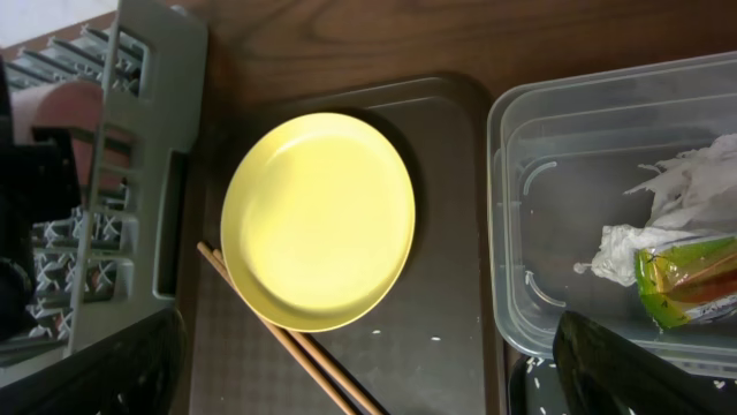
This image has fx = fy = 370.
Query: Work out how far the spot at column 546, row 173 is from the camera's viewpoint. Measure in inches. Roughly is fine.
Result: ~11 inches
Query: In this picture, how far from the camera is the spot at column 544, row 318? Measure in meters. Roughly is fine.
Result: ~0.25 meters
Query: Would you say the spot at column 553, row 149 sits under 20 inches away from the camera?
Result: Yes
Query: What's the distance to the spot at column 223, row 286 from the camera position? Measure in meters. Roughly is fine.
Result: ~0.36 meters
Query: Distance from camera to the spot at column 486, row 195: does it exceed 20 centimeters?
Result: Yes
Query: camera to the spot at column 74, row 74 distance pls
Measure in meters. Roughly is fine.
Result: ~0.43 meters
